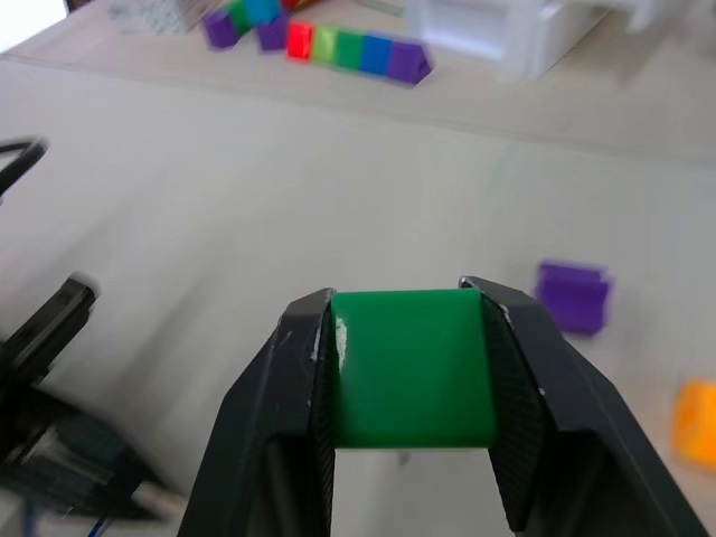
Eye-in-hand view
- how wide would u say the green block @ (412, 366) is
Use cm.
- Approx. 2.7 centimeters
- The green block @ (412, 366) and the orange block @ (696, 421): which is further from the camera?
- The orange block
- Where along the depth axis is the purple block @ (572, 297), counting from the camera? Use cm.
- Approx. 19.7 centimeters
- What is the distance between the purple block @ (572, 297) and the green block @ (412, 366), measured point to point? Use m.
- Approx. 0.148 meters
